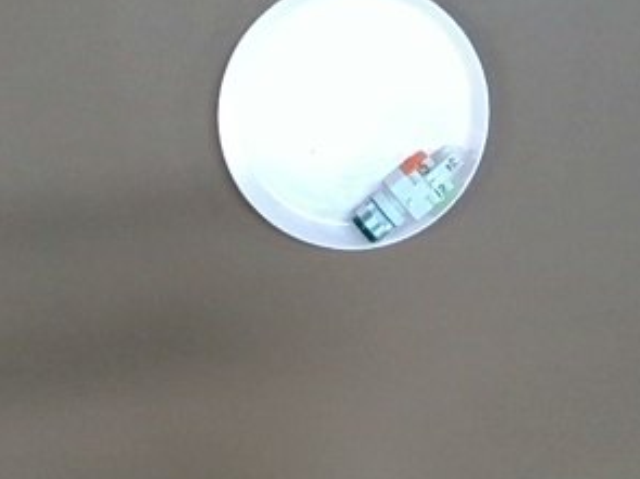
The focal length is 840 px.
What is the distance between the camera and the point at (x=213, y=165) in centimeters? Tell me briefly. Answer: It's about 59.3 centimeters away.
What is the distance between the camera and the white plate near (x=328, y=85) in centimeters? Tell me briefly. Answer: It's about 58.1 centimeters away.
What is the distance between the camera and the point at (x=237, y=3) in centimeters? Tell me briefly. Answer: It's about 56.9 centimeters away.
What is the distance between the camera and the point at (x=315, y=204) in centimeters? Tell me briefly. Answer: It's about 60.0 centimeters away.
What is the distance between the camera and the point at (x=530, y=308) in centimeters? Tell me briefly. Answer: It's about 62.7 centimeters away.
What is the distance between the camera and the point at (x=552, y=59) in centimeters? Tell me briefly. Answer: It's about 58.6 centimeters away.
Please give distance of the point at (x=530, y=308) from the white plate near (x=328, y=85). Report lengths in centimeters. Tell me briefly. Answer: Approximately 22.1 centimeters.
